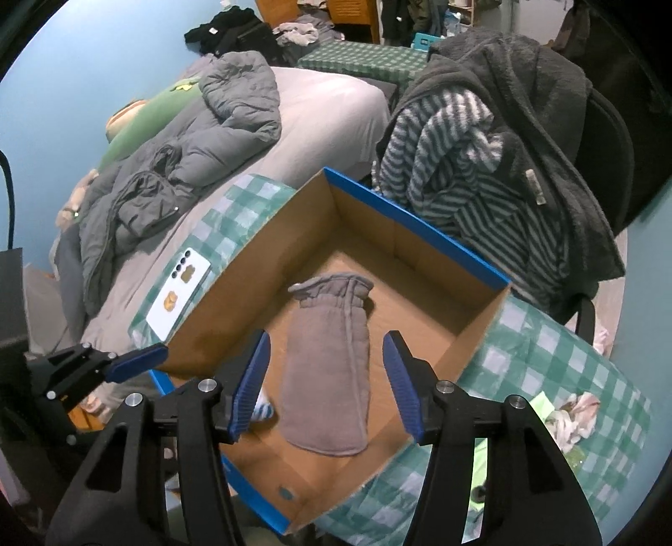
[INFO] distance camera to the striped fleece at <445, 139> (millimetres): 320
[INFO] distance camera to the grey mitten at <326, 370> (millimetres): 249
[INFO] distance camera to the white-and-blue striped scrap at <263, 410> (millimetres): 266
